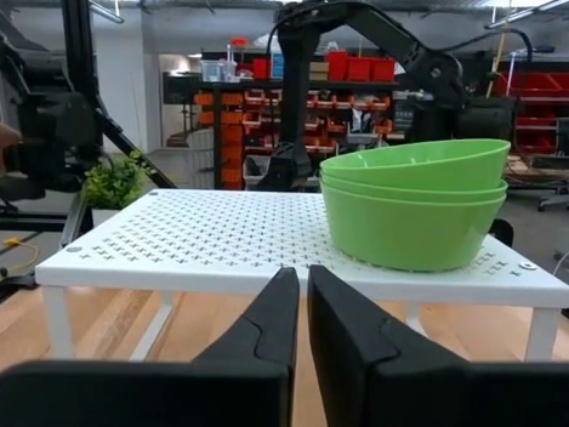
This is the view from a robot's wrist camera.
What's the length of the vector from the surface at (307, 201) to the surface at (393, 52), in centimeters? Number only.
31.9
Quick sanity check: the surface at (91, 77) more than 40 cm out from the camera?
Yes
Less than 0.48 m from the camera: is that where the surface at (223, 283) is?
Yes
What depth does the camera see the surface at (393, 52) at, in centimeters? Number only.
59.0
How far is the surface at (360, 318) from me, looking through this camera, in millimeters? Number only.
74
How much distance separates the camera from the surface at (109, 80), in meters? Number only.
4.521
